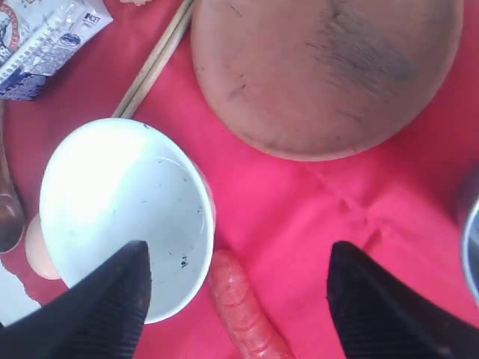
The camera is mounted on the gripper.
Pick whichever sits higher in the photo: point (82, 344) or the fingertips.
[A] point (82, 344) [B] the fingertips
B
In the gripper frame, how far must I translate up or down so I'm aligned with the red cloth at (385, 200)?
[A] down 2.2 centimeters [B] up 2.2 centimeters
A
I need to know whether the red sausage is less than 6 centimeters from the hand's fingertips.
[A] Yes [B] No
B
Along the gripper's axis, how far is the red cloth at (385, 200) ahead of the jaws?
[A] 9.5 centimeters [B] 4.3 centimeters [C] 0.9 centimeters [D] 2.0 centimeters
A
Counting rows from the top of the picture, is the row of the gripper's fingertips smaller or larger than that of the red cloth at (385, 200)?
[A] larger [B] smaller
A
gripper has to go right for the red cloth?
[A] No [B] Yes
B
